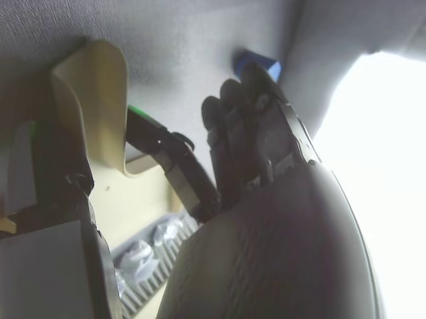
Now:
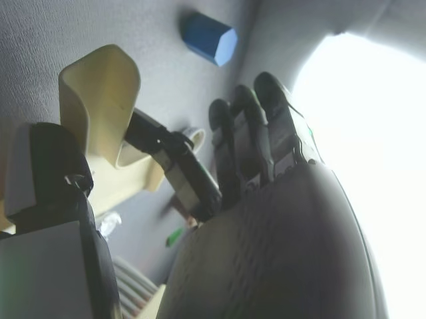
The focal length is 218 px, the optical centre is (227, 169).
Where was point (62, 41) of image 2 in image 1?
[157, 90]
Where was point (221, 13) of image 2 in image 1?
[265, 47]
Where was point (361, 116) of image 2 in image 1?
[400, 126]
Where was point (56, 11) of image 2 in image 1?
[156, 70]
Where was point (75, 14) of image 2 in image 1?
[166, 69]
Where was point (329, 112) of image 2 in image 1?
[368, 123]
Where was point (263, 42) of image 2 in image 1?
[300, 63]
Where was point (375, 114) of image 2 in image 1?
[415, 123]
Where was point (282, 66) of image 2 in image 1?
[319, 84]
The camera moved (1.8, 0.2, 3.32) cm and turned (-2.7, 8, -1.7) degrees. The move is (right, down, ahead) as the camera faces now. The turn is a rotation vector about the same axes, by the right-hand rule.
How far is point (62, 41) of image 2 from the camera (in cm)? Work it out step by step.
Same point in image 1: (157, 90)
Lens distortion: small
Without the rotation = (157, 90) rotated by (2.7, -8, 1.7) degrees = (123, 71)
Parallax in x = 123 - 62 = 61 px
Pixels from centre = 123 - 227 = -104 px
Depth = (focal length * move right - pixels from centre * move ahead) / parallax = (218 * 1.8 - (-104) * 3.32) / 61 = (392.4 - (-345.28)) / 61 = 737.68 / 61 = 12.1 cm
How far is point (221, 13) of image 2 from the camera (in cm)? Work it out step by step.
Same point in image 1: (265, 47)
Lens distortion: small
Without the rotation = (265, 47) rotated by (2.7, -8, 1.7) degrees = (239, 36)
Parallax in y = 36 - 13 = 23 px
Pixels from centre = 36 - 169 = -133 px
Depth = (focal length * move down - pixels from centre * move ahead) / parallax = (218 * 0.2 - (-133) * 3.32) / 23 = (43.6 - (-441.56)) / 23 = 485.16 / 23 = 21.1 cm
